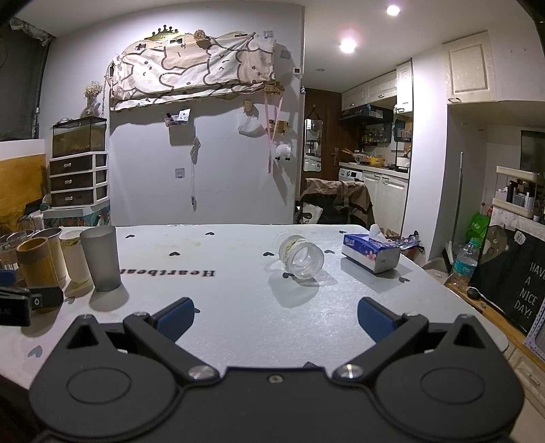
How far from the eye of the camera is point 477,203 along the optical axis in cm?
155.8

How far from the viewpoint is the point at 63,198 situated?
1.014m

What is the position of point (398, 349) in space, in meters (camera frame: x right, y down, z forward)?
(0.036, 0.034, 0.065)

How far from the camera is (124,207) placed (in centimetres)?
131.0

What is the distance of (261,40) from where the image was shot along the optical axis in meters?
1.102

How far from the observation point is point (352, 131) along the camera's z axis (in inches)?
133.39

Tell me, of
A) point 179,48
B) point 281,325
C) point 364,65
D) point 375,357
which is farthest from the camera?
point 364,65

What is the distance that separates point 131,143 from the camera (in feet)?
3.965

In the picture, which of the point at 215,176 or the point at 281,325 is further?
the point at 215,176

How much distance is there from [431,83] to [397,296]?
1868mm

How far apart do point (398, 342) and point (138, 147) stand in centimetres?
152.5

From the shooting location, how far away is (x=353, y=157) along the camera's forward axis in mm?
3229

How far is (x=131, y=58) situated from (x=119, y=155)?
60.2 cm

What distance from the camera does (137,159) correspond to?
1.244 m

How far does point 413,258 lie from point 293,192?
1143 mm

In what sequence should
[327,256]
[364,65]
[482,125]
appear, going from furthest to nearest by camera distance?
[364,65] > [482,125] > [327,256]

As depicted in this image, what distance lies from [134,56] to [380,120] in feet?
9.122

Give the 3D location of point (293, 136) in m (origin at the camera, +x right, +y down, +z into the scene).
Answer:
(0.082, -0.559, 1.332)

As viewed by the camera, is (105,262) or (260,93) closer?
(105,262)

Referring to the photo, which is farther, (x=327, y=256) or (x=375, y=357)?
(x=327, y=256)

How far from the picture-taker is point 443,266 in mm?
1633

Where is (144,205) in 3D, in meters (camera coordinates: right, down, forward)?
(-0.780, -0.183, 1.332)

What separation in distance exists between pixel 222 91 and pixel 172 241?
0.933 meters
